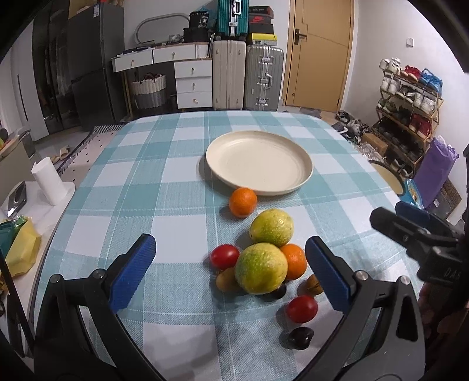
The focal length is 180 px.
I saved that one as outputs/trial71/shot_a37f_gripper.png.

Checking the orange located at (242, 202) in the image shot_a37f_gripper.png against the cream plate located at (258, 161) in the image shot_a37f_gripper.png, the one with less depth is the orange.
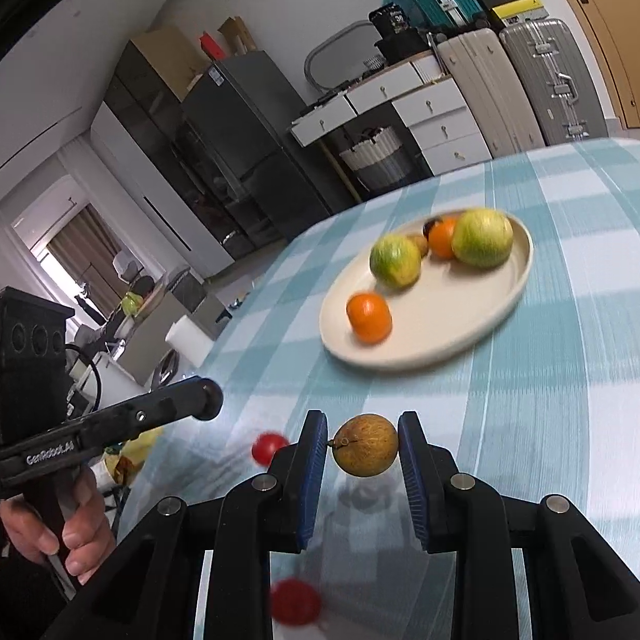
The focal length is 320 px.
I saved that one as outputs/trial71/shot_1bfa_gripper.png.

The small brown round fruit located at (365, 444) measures 30 mm across.
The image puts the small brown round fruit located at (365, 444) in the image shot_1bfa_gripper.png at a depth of 129 mm.
